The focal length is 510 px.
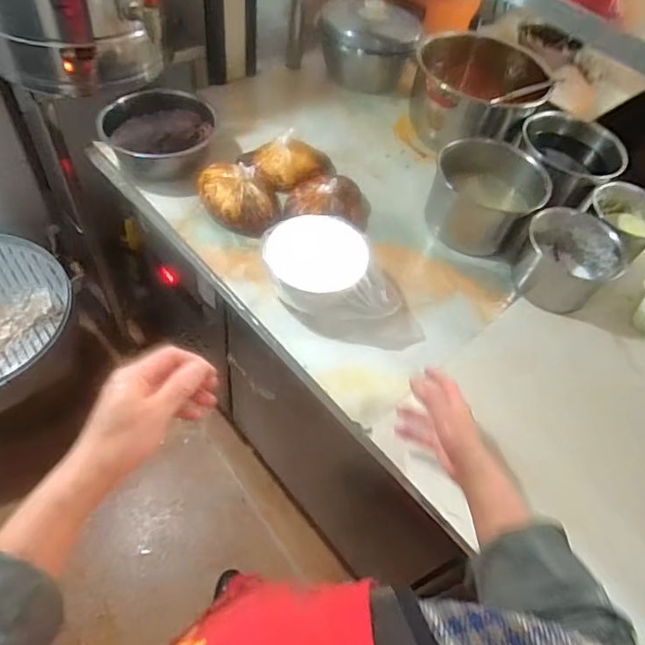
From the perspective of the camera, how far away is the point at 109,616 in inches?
50.30

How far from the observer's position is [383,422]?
2.342ft

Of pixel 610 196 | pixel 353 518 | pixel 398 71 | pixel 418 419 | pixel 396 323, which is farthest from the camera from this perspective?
pixel 353 518

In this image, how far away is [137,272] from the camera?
5.075 ft

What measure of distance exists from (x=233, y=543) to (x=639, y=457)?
1.037 meters

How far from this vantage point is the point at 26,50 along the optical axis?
35.03 inches

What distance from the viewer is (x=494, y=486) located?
56.4 centimetres

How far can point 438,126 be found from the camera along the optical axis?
1.053 meters

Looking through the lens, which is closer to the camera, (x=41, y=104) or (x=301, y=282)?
(x=301, y=282)

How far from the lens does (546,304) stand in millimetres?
882

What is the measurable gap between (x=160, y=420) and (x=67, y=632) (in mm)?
1090

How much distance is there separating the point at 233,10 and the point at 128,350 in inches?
42.80

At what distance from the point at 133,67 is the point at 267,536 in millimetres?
1205

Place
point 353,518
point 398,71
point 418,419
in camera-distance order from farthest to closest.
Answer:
point 353,518 > point 398,71 > point 418,419

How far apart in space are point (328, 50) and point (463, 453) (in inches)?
39.10

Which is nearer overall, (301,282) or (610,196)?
(301,282)

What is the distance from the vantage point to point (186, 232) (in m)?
0.881

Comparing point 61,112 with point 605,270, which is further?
point 61,112

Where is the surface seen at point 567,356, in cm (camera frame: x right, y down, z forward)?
(42.1, 5.6, 87.8)

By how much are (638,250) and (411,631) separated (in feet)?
2.870

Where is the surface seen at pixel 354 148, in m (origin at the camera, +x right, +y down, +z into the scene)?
(0.073, -0.390, 1.122)

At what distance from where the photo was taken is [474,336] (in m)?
0.846

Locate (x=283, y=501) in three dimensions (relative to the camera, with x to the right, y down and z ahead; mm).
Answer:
(-109, 505, 1504)
